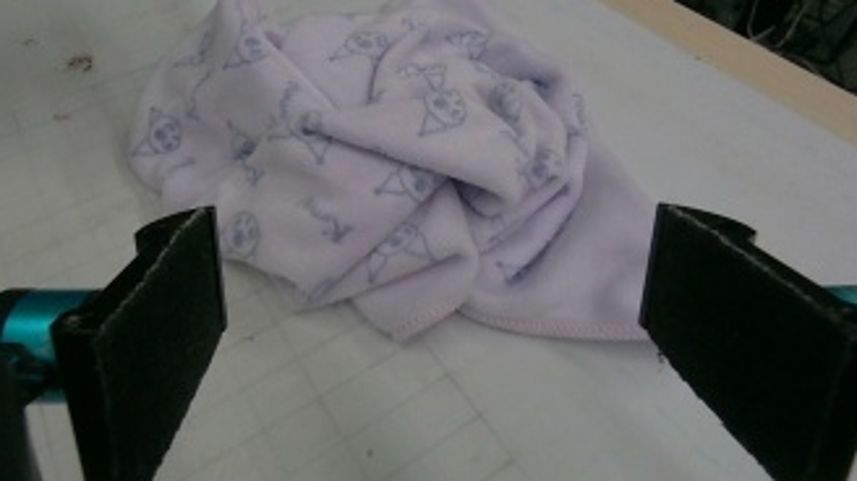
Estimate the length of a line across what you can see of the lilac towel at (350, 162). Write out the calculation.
True size ≈ 23.9 cm
Opposite edges: (131, 162), (615, 162)
Size in pixels = 615 - 131 = 484 px
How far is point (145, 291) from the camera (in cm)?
7.4
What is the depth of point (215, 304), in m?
0.098
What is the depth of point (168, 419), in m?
0.078
